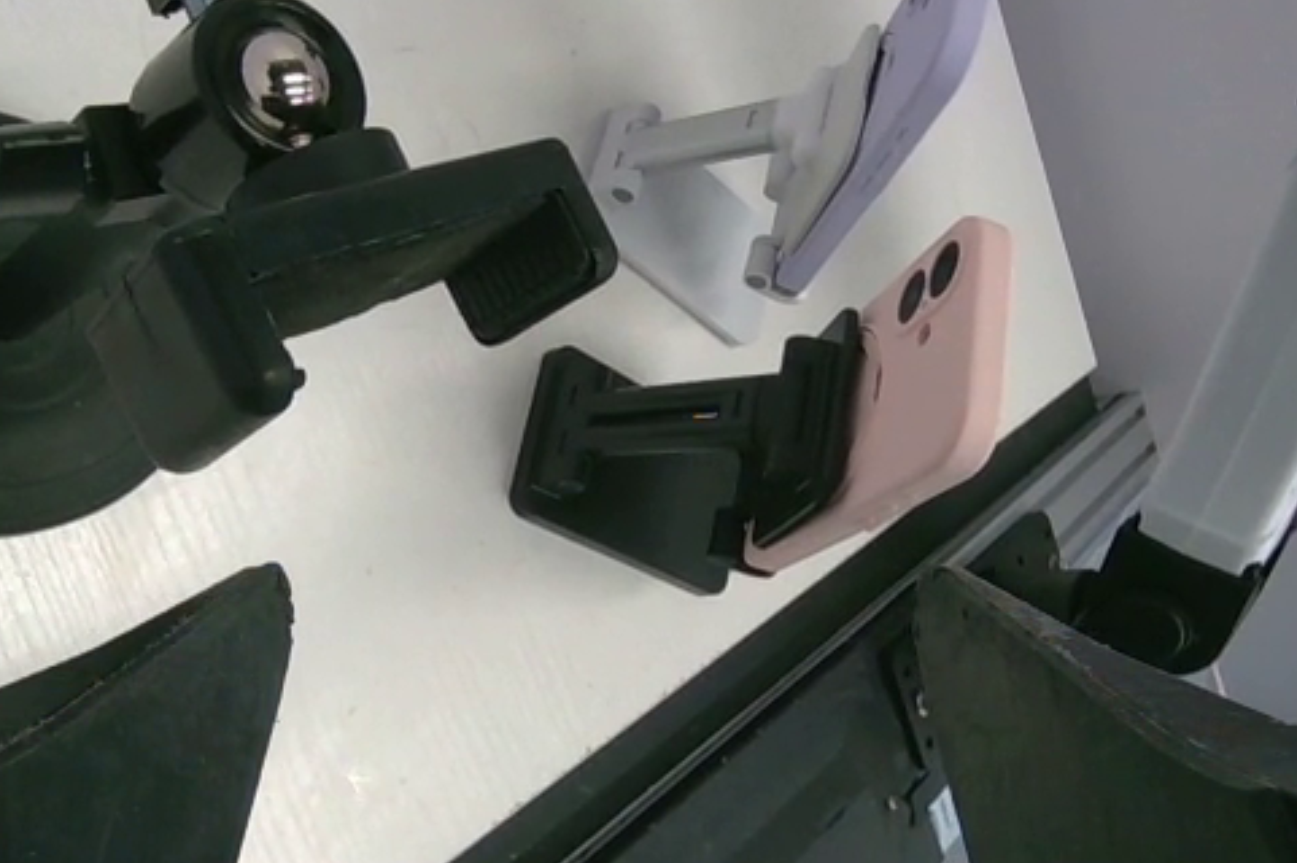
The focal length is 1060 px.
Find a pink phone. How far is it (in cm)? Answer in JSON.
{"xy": [934, 335], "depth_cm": 28.7}
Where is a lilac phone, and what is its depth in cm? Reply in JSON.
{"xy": [934, 33], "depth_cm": 30.3}
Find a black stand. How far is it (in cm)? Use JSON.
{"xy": [675, 475], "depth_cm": 43.2}
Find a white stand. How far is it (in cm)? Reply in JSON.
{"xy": [688, 233], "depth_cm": 46.7}
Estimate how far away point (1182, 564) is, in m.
0.476
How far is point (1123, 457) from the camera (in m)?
0.765
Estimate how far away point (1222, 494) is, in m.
0.457
